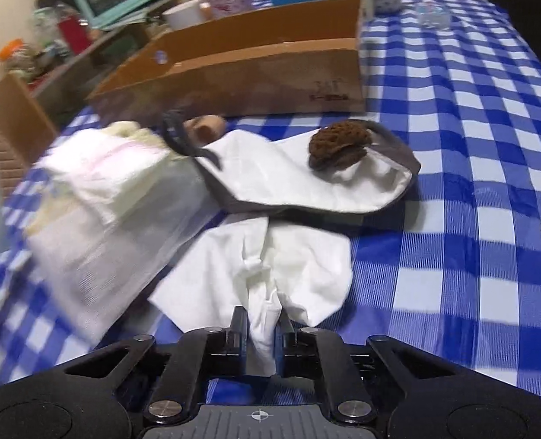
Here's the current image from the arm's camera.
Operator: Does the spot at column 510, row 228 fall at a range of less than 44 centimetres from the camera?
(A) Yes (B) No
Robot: A
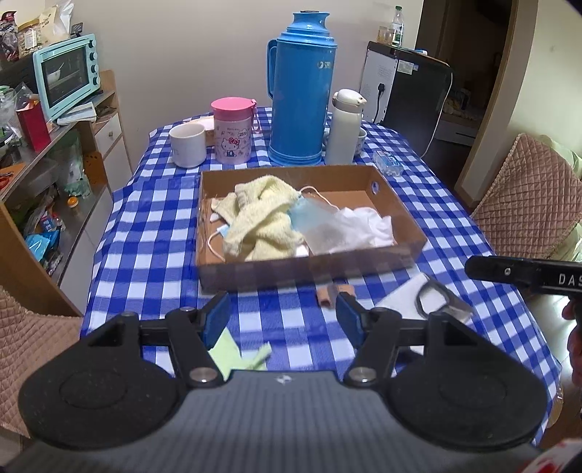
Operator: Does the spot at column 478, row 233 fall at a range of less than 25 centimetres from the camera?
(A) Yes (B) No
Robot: B
